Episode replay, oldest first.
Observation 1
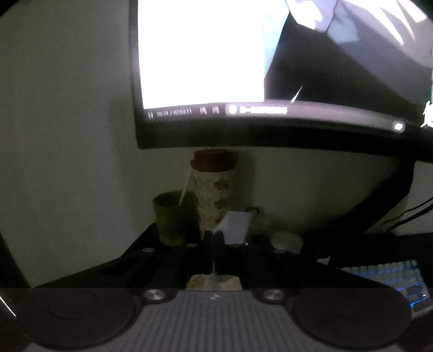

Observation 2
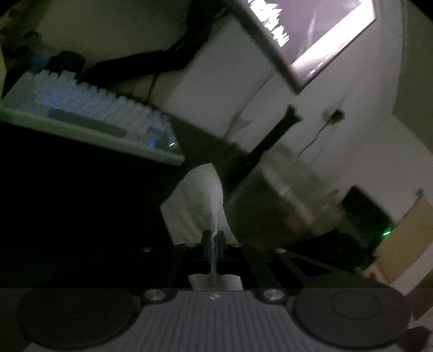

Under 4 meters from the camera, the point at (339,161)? yes
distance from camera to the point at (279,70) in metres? 0.329
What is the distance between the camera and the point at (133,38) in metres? 0.347
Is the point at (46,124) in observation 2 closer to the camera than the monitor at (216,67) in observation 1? no
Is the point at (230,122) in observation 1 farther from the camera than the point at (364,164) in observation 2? no
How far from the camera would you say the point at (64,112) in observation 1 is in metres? 0.450
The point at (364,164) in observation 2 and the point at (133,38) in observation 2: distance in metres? 2.589
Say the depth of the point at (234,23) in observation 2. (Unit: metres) 0.423
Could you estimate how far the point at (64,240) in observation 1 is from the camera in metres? 0.671
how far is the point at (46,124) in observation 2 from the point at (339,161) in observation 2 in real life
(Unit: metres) 2.077
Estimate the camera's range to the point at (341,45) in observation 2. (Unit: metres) 0.302
